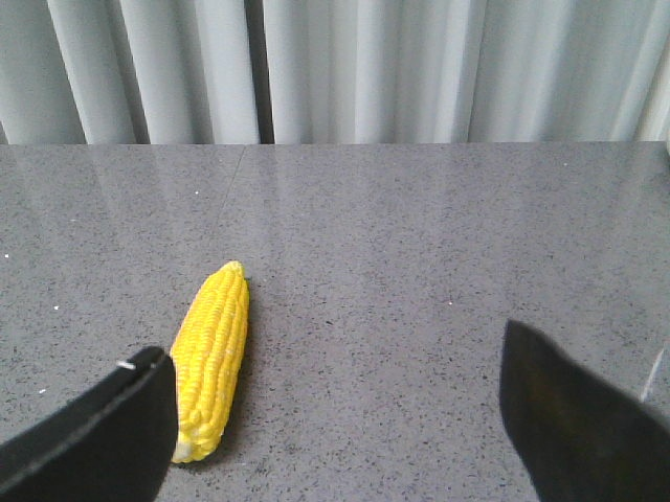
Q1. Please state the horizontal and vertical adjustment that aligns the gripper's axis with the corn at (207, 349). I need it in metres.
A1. 0.085 metres to the left, 0.114 metres down

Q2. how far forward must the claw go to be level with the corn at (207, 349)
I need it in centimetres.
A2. around 19.0 centimetres

